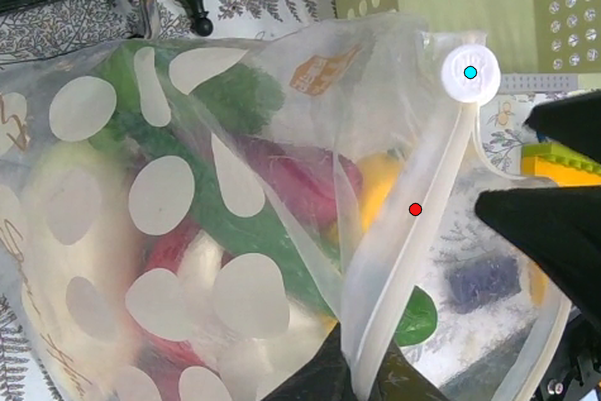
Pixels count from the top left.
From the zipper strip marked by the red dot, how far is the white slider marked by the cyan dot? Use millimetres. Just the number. 42
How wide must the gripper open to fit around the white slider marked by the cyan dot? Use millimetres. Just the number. 15
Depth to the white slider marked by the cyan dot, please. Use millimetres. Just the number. 137
